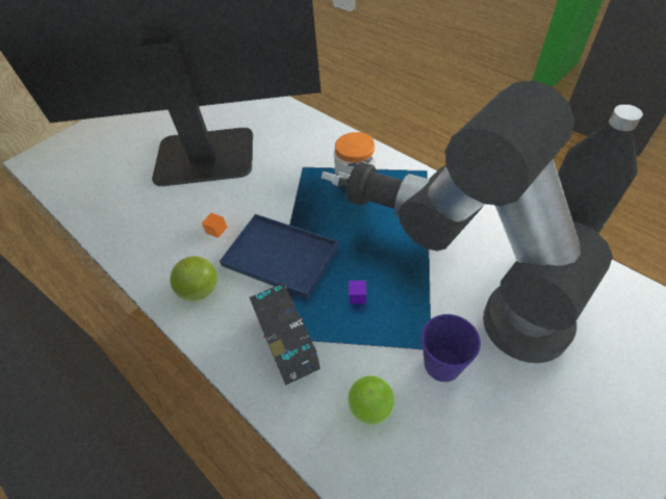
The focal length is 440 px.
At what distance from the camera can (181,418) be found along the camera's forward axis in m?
1.365

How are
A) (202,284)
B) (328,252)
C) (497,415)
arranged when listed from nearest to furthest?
(497,415) < (202,284) < (328,252)

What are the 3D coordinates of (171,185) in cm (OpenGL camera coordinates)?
(-35.1, 13.9, -95.7)

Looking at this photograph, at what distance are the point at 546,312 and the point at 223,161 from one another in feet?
2.360

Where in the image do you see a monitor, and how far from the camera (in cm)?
[163, 68], 80.6 cm

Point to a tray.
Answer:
(280, 255)

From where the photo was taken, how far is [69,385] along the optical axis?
2.188 ft

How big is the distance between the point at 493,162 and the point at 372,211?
1.348 feet

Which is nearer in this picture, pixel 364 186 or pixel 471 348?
pixel 471 348

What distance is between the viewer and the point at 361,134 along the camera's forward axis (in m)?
0.873

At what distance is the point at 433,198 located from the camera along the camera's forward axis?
66.7 centimetres

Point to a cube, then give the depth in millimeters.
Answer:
(214,225), 840 millimeters

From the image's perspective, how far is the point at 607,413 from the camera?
0.616m

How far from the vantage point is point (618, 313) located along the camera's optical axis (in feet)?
2.320

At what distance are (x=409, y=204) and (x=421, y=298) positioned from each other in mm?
164

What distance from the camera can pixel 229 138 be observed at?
3.382 feet

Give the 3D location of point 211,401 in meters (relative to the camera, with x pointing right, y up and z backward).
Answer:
(-0.382, -0.480, -1.391)

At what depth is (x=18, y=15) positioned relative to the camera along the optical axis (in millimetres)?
738

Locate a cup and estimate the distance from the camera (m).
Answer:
(449, 346), 0.679 m

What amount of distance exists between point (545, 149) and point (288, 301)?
0.407 meters

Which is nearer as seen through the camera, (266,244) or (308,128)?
(266,244)
